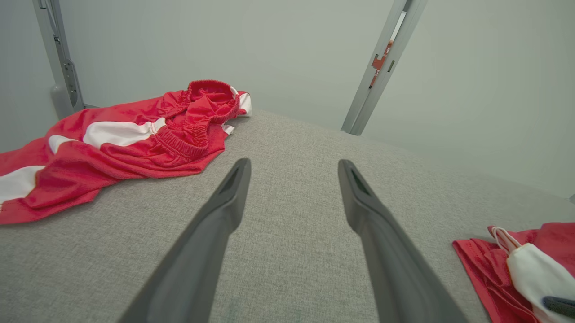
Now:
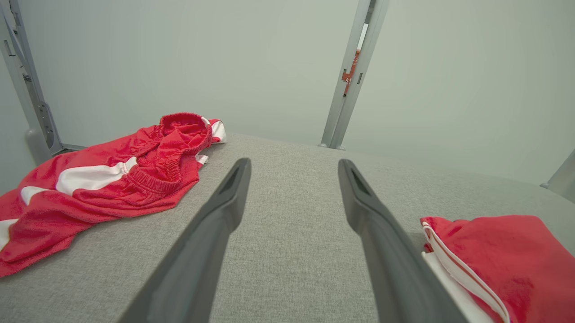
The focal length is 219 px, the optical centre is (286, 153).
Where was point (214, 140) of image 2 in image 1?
[241, 112]
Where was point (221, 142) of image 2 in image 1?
[246, 116]
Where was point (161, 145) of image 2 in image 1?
[189, 110]
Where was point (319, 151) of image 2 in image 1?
[344, 136]
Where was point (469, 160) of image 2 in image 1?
[492, 165]
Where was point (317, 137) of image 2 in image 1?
[339, 120]
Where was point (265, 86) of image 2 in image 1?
[291, 65]
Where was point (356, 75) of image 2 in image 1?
[386, 63]
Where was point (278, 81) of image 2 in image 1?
[305, 61]
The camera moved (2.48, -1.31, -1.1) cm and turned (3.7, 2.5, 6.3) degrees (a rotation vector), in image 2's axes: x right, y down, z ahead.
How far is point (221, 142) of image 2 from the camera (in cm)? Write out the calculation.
Same point in image 1: (246, 116)
Lens distortion: small
With the camera's turn undone = (246, 116) rotated by (-3.7, -2.5, -6.3) degrees = (233, 135)
Parallax in x = 233 - 221 = 12 px
Pixels from centre = 233 - 286 = -53 px
Depth = (focal length * move right - pixels from centre * move ahead) / parallax = (219 * 2.48 - (-53) * (-1.1)) / 12 = (543.12 - 58.3) / 12 = 484.82 / 12 = 40.4 cm
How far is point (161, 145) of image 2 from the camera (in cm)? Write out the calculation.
Same point in image 1: (189, 110)
Lens distortion: small
With the camera's turn undone = (189, 110) rotated by (-3.7, -2.5, -6.3) degrees = (175, 135)
Parallax in x = 175 - 161 = 14 px
Pixels from centre = 175 - 286 = -111 px
Depth = (focal length * move right - pixels from centre * move ahead) / parallax = (219 * 2.48 - (-111) * (-1.1)) / 14 = (543.12 - 122.1) / 14 = 421.02 / 14 = 30.1 cm
